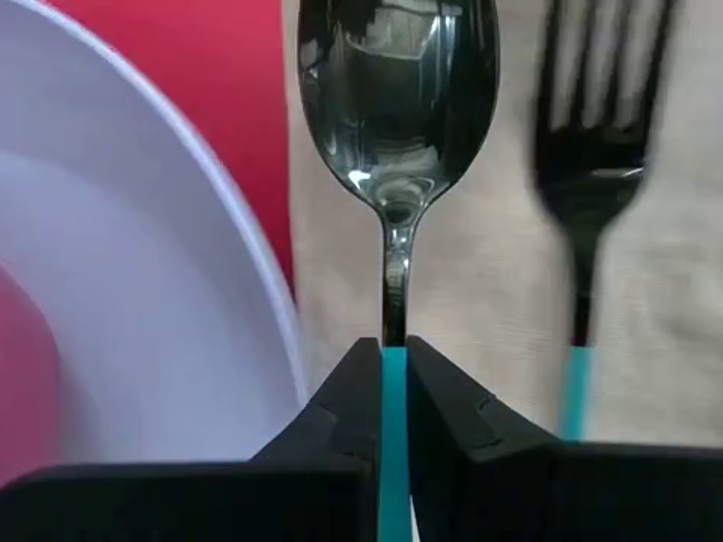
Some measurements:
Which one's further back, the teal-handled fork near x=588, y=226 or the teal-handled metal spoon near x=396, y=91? the teal-handled fork
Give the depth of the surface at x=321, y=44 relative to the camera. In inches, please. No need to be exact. about 4 in
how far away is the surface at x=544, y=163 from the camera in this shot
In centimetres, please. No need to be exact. about 12 cm
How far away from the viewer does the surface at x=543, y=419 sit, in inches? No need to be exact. about 5 in
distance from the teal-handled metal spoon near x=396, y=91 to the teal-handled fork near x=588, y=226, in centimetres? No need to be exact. about 6 cm
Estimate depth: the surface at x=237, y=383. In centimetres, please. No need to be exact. about 16 cm
